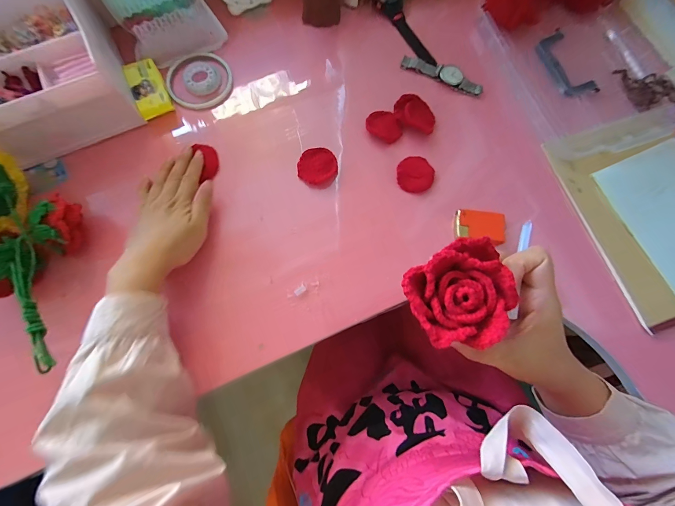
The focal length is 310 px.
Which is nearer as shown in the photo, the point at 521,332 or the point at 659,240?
the point at 521,332

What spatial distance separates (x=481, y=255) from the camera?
22.8 cm

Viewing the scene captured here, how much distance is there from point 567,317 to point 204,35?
3.066 ft

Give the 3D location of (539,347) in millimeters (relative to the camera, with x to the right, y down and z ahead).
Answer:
(165, 78, 252)

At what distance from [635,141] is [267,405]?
1126 millimetres

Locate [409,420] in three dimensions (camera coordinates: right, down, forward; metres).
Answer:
(0.095, 0.222, 0.409)

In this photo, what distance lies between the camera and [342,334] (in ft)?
2.086

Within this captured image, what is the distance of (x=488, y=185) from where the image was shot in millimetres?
824

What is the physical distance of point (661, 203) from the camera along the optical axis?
0.397 meters

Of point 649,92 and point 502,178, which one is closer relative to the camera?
point 649,92

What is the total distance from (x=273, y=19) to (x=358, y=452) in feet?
2.181

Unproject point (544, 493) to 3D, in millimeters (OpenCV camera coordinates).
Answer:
(149, 173, 222)

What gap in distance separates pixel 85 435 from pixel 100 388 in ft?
0.115

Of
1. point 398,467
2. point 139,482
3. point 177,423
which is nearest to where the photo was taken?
point 139,482

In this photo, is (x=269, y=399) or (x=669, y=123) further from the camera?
(x=269, y=399)

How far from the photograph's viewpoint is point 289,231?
91.5cm

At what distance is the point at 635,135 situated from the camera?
40.1 centimetres

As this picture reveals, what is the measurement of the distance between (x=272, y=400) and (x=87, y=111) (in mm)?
980

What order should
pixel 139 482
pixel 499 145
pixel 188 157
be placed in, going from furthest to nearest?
pixel 499 145
pixel 188 157
pixel 139 482

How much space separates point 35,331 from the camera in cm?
31.0

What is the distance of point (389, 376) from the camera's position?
0.511 meters

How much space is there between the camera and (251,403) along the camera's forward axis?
3.386 ft

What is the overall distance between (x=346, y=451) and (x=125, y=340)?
0.307m
